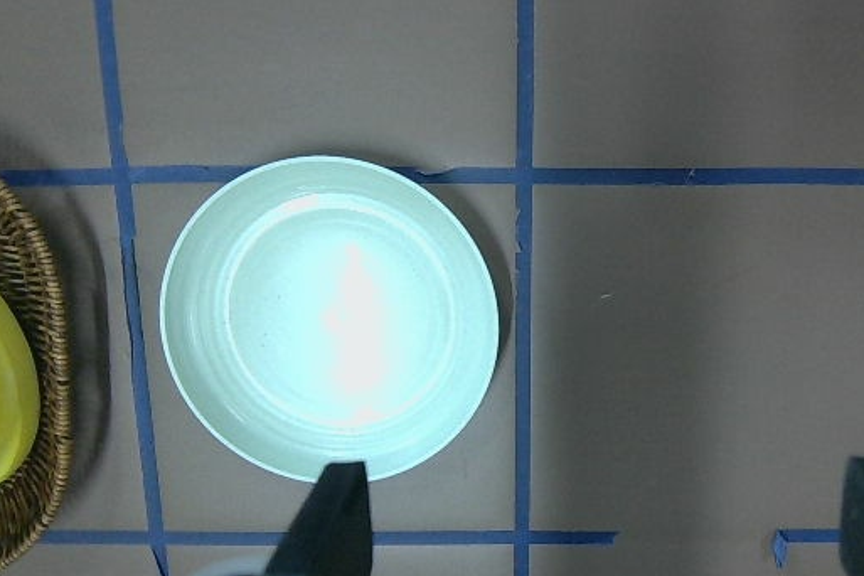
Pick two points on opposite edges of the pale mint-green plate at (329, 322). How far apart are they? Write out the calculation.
Actual size ≈ 19.5 cm
Opposite edges: (160, 318), (497, 318)
Apparent size = 497 − 160 = 337 px
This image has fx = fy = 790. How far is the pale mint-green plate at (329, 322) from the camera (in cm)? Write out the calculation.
Distance from the camera = focal length × actual size ÷ apparent size = 790 × 19.5 ÷ 337 = 45.7 cm
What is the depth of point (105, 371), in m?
0.486
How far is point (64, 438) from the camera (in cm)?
45.7
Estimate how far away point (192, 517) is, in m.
0.507
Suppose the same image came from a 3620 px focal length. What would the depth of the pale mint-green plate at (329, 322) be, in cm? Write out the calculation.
Distance from the camera = focal length × actual size ÷ apparent size = 3620 × 19.5 ÷ 337 = 209.5 cm
